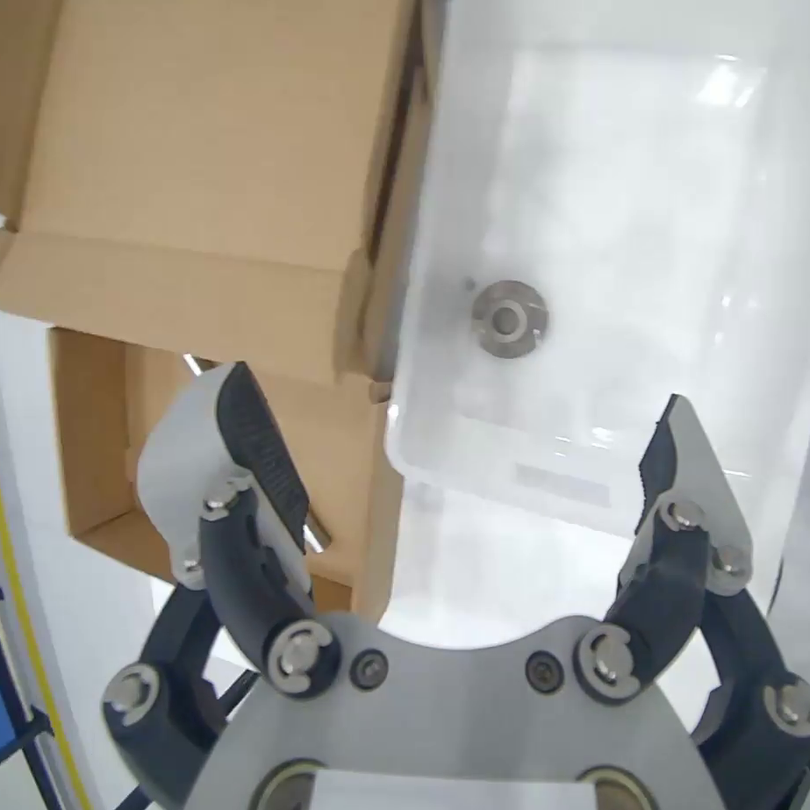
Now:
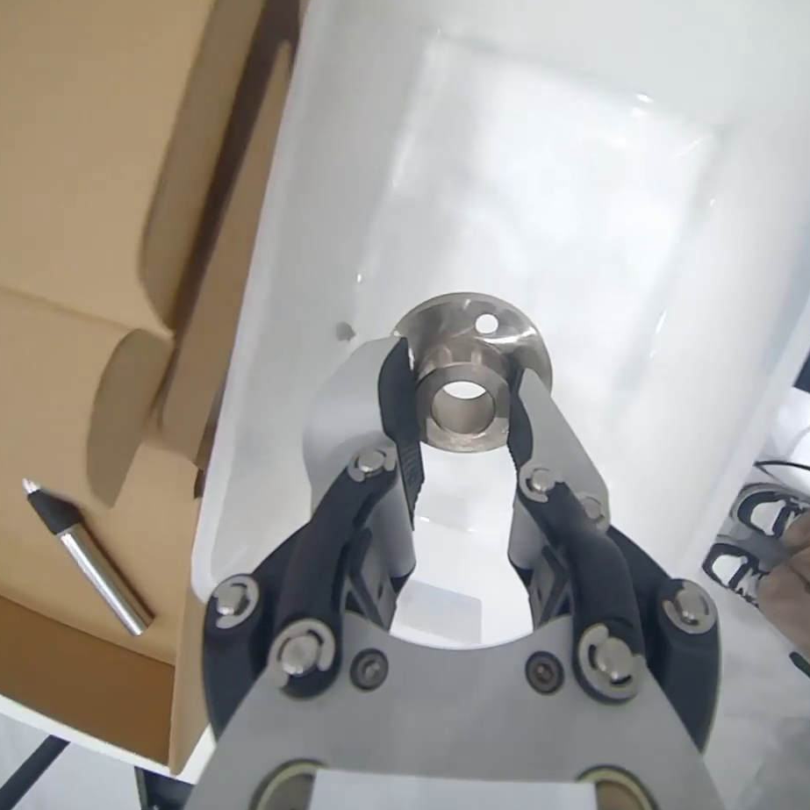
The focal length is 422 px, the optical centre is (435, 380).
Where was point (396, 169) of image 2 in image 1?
[501, 154]
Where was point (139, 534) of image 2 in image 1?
[319, 474]
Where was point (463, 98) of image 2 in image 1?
[549, 90]
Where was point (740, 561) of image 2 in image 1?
out of view
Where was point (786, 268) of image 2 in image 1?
out of view
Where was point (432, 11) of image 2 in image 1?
[517, 32]
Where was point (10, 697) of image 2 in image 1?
hidden
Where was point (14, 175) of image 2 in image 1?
[263, 186]
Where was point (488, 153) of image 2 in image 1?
[573, 126]
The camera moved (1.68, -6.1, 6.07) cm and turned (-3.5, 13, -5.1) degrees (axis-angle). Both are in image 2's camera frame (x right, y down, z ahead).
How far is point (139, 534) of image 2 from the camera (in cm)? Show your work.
Same point in image 1: (319, 474)
Lens distortion: too large to triangulate
Depth by eye ≈ 29.2 cm
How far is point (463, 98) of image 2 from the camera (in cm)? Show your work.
Same point in image 1: (549, 90)
Lens distortion: too large to triangulate
Depth by eye ≈ 21.8 cm
